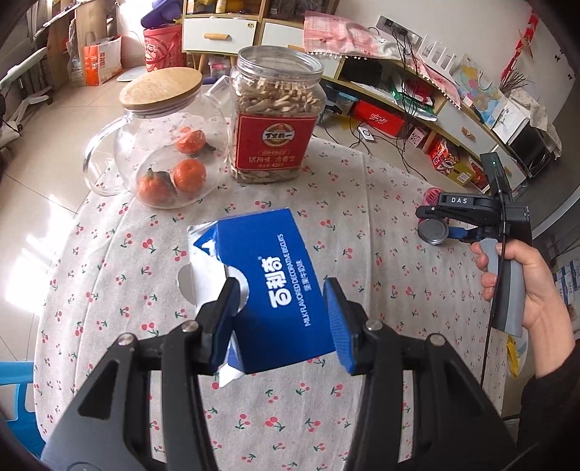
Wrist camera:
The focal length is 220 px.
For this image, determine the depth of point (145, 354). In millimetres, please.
Approximately 61 mm.
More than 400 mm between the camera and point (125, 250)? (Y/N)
N
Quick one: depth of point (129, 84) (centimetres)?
Somewhere near 14.7 cm.
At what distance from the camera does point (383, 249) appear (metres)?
That's 0.264 m.
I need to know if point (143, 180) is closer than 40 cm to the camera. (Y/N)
Y
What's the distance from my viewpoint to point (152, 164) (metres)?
Looks like 0.191 m.
